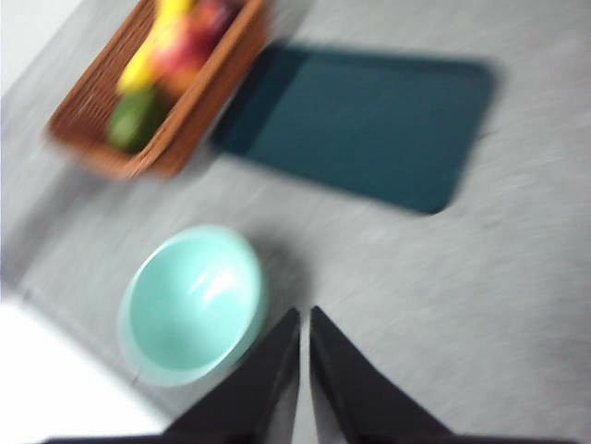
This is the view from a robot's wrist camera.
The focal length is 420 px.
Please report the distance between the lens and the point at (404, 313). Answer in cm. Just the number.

31.6

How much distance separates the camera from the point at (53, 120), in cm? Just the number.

49.0

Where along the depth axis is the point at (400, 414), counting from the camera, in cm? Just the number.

7.0

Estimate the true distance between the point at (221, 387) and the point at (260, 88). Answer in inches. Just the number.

17.2

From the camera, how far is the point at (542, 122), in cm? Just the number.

34.1

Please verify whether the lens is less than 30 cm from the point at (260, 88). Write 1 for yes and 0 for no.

0

